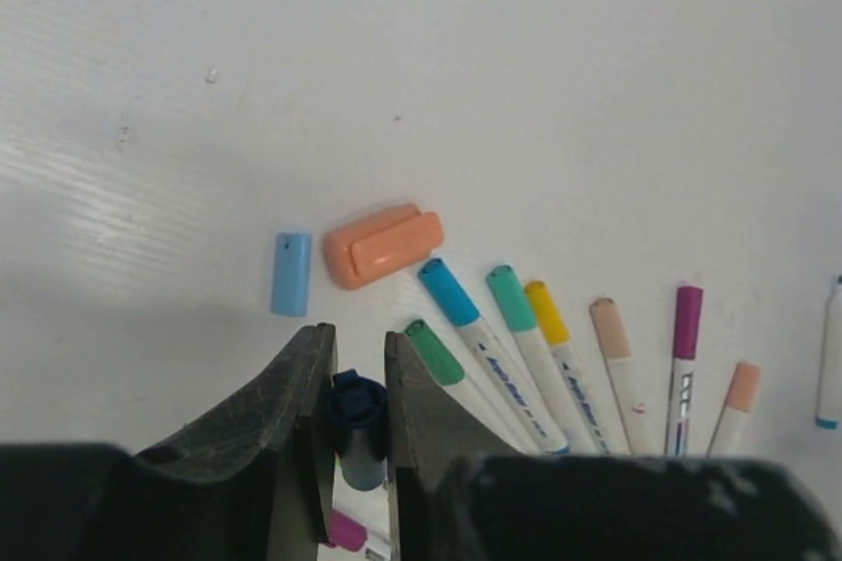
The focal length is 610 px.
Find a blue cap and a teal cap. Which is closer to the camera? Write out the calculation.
Blue cap: at (291, 266), depth ≈ 22.0 cm
Teal cap: at (506, 289), depth ≈ 27.3 cm
Comparison: 22.0 < 27.3
Answer: blue cap
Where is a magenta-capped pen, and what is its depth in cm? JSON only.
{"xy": [691, 297], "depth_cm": 34.0}
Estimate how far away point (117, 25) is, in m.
0.19
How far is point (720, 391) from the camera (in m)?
0.38
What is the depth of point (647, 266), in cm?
33.2
